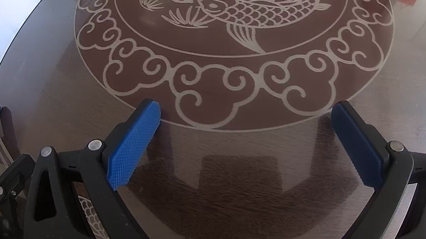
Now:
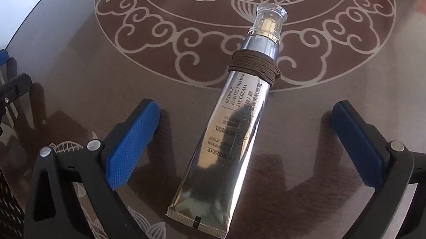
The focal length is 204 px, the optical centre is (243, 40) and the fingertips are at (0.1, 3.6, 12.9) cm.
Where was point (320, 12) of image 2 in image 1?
[322, 29]
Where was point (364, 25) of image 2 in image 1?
[367, 39]
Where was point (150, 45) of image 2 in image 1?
[143, 85]
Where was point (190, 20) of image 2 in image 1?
[184, 53]
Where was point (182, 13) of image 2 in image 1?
[174, 44]
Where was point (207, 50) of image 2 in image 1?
[208, 87]
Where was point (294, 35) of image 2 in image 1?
[299, 61]
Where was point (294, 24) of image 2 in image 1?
[298, 48]
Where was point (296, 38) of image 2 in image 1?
[302, 64]
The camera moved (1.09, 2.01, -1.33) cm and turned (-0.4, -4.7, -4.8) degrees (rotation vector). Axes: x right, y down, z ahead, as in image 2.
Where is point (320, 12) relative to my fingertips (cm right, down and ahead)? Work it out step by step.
Match in image 1: (322, 29)
Lens distortion: small
Without the rotation = (322, 29) rotated by (0.4, 4.7, 4.8) degrees = (343, 35)
Parallax in x = 343 - 320 = 23 px
Pixels from centre = 343 - 243 = 100 px
Depth = (focal length × move right - pixels from centre × move ahead) / parallax = (204 × 1.09 - 100 × (-1.33)) / 23 = (222.36 - (-133)) / 23 = 355.36 / 23 = 15.5 cm
Right of the camera ≈ 6.2 cm
Down from the camera ≈ -2.3 cm
Offset = (right, down, depth) - fingertips = (6.2, -2.3, 15.5) - (0.1, 3.6, 12.9) = (6.1, -5.9, 2.6) cm
Would closing now pinch that exact spot? no
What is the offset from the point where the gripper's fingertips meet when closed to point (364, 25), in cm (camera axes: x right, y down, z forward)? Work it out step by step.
Match in image 1: (367, 39)
Lens distortion: noticeable, but triangulation still works here
Without the rotation = (367, 39) rotated by (0.4, 4.7, 4.8) degrees = (391, 49)
Parallax in x = 391 - 364 = 27 px
Pixels from centre = 391 - 243 = 148 px
Depth = (focal length × move right - pixels from centre × move ahead) / parallax = (204 × 1.09 - 148 × (-1.33)) / 27 = (222.36 - (-196.84)) / 27 = 419.2 / 27 = 15.5 cm
Right of the camera ≈ 10.6 cm
Down from the camera ≈ -1.3 cm
Offset = (right, down, depth) - fingertips = (10.6, -1.3, 15.5) - (0.1, 3.6, 12.9) = (10.5, -4.9, 2.6) cm
Would closing now pinch that exact spot? no
